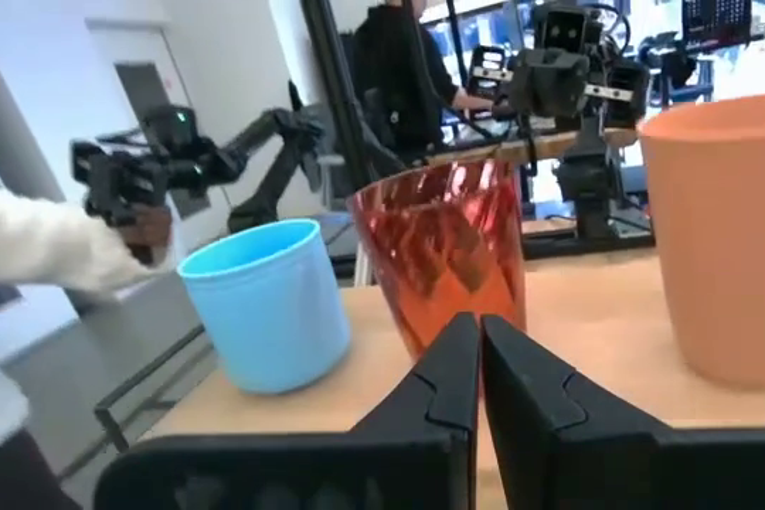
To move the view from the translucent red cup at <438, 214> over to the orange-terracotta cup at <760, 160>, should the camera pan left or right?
right
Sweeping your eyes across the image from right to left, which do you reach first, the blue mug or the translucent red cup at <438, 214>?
the translucent red cup
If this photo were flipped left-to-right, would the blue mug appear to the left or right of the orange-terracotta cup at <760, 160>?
right
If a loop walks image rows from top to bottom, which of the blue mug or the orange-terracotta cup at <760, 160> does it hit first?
the orange-terracotta cup
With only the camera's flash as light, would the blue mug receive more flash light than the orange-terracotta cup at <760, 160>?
no
